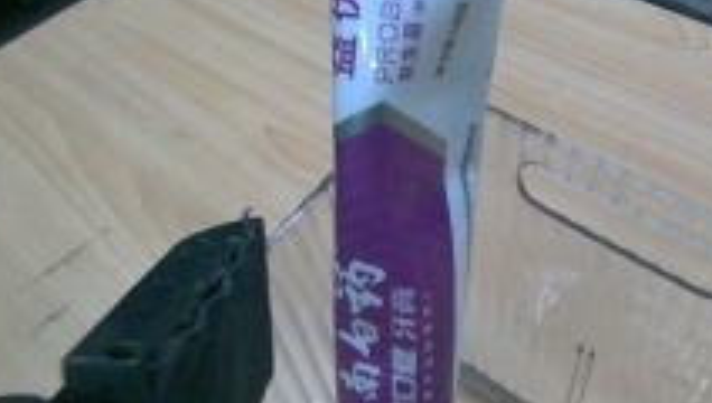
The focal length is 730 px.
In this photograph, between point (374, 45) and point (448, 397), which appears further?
point (448, 397)

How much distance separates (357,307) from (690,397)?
0.292ft

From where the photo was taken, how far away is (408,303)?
0.517ft

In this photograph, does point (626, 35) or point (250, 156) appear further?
point (626, 35)

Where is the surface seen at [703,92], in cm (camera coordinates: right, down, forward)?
(16.1, -5.1, 32.1)

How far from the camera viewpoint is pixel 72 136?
0.355m

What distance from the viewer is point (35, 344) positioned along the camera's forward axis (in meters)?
0.283

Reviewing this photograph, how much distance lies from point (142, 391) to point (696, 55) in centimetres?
33.9

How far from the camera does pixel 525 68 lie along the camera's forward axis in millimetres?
347

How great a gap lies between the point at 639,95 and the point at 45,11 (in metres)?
1.459

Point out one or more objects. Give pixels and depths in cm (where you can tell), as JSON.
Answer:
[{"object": "clear plastic box", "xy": [612, 371]}, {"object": "toothpaste tube", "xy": [411, 233], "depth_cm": 15.3}]

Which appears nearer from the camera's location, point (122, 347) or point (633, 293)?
point (122, 347)

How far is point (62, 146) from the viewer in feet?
1.153

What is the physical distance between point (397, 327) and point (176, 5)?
1.007 ft

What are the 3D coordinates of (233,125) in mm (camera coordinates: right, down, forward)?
(-55, -34, 345)

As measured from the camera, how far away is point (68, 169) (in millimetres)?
340

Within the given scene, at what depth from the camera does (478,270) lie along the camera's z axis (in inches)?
7.83

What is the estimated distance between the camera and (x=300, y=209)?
158 millimetres
